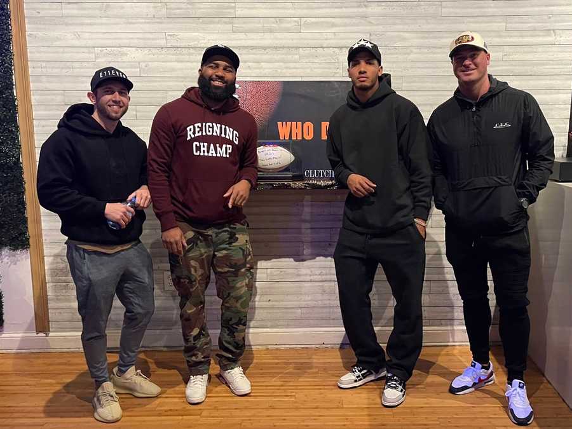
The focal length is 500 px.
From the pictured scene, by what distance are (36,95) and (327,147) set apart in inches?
72.6

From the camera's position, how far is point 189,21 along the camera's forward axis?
304 cm

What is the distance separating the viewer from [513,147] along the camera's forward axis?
2.31m

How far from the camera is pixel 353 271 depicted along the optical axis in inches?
103

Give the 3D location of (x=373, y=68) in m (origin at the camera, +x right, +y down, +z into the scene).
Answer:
(0.44, -0.73, 2.46)

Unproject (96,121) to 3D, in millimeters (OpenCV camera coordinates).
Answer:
(-897, -442, 2427)

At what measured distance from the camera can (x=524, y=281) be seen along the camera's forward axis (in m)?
2.35

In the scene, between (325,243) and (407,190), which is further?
(325,243)

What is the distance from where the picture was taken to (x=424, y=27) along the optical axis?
297 centimetres

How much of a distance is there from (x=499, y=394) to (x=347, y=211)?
4.18 feet

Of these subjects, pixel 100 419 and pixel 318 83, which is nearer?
pixel 100 419

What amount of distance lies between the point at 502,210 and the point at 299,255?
4.45 feet

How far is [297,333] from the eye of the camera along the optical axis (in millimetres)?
3266

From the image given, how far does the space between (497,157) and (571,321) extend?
35.6 inches

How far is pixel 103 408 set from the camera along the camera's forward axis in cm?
252

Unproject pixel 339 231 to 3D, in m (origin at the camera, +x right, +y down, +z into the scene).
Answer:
(0.33, 0.10, 2.99)

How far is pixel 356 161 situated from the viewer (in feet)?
8.37

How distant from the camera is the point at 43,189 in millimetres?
2331

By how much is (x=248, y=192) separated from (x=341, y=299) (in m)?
0.77

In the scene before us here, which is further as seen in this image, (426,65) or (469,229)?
(426,65)

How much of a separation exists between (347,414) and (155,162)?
1.59m
